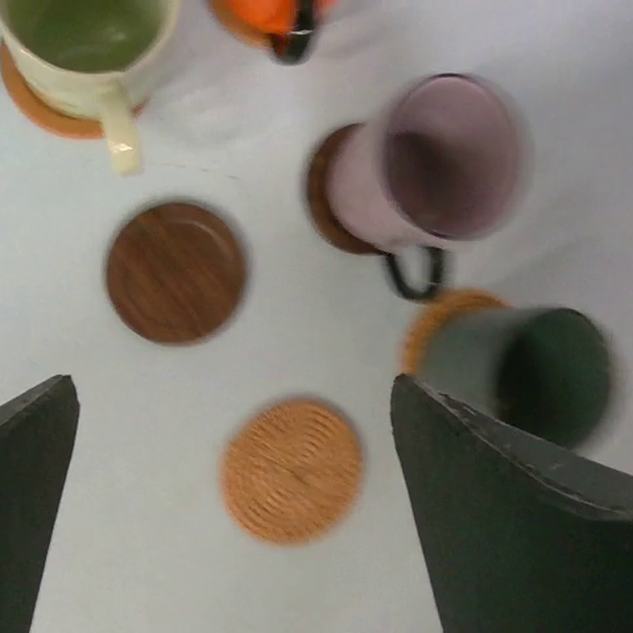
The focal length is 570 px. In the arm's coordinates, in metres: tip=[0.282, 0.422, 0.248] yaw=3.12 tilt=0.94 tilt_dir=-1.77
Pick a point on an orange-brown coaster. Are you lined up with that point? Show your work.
Orange-brown coaster: at (290, 475)
Where the gripper would land if it went straight down: (154, 358)
Offset right in the image ≈ 0.095 m
Offset up in the image ≈ -0.081 m
Image right, in the arm's axes = (cos(yaw), sin(yaw)) = (cos(3.12), sin(3.12)) = (-1.000, 0.022)
Image up, in the arm's axes = (-sin(yaw), cos(yaw)) = (-0.022, -1.000)
Move = offset right × image right + offset up × image up = 0.095 × (-1.000, 0.022) + (-0.081) × (-0.022, -1.000) = (-0.093, 0.083) m
Goal = tip + move = (0.282, 0.422) + (-0.093, 0.083) = (0.189, 0.505) m
Distance to move = √((-0.093)² + 0.083²) = 0.125 m
Lined up (within 0.02 m)? 0.125 ≥ 0.02, so no
